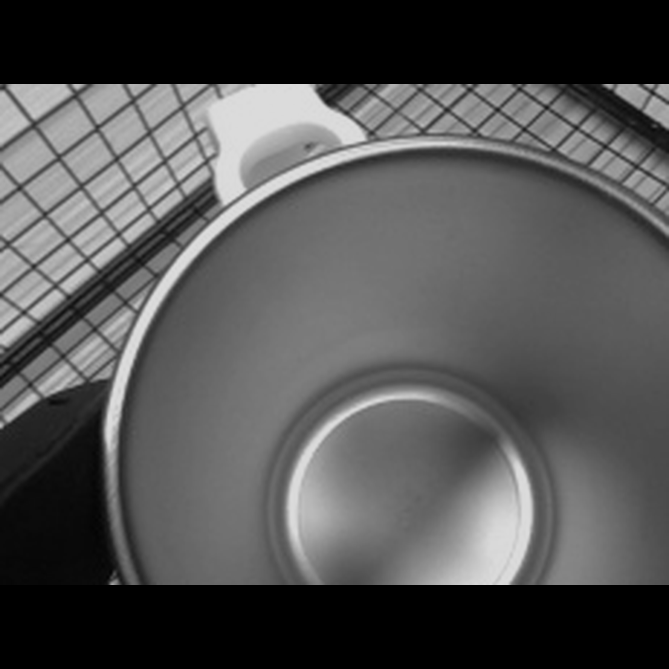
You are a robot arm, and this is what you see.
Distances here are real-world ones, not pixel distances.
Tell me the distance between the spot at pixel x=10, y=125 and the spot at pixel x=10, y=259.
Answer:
5.8 centimetres
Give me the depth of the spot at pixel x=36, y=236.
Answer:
22.9 centimetres
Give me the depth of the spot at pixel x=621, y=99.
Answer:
22.3 centimetres
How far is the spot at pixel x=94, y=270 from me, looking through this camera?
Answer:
22.1 centimetres
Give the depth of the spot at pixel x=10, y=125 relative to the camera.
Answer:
24.9 centimetres
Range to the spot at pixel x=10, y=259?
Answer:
22.6 centimetres
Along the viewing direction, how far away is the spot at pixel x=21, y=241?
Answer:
22.8 centimetres
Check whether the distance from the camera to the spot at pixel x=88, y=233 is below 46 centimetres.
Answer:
yes
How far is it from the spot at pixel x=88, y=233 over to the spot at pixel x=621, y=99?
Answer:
19.5 centimetres
